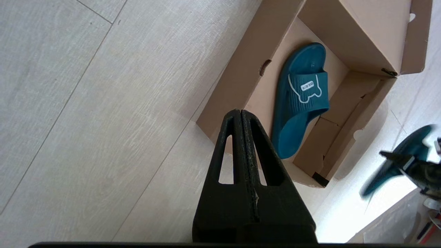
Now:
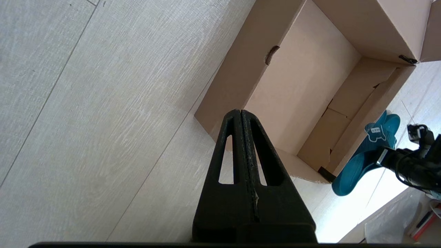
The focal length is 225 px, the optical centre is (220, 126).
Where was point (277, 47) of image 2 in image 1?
[270, 60]
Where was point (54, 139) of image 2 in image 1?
[69, 141]
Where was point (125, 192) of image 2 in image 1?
[130, 193]
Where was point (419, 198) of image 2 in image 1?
[417, 207]
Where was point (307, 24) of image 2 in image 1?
[298, 40]
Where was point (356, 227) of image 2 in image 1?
[354, 236]
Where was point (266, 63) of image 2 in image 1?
[260, 74]
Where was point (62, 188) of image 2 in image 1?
[73, 188]
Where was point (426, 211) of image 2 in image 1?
[425, 222]
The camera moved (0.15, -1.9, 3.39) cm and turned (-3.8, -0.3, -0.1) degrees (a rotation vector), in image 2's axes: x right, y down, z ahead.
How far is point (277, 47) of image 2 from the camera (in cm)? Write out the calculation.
Match in image 1: (270, 60)
Lens distortion: small
Corrected for the turn = (270, 60) rotated by (3.8, 0.3, 0.1) degrees = (272, 43)
Parallax in x = 272 − 277 = -5 px, too small to triangulate
Estimated depth ≈ 29.4 cm
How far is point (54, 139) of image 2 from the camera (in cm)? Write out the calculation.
Match in image 1: (69, 141)
Lens distortion: small
Corrected for the turn = (69, 141) rotated by (3.8, 0.3, 0.1) degrees = (71, 126)
Parallax in x = 71 − 54 = 17 px
Pixels from centre = 71 − 220 = -149 px
Depth = (focal length × move right − pixels from centre × move ahead) / parallax = (225 × 0.15 − (-149) × 3.39) / 17 = (33.75 − (-505.11)) / 17 = 538.86 / 17 = 31.7 cm
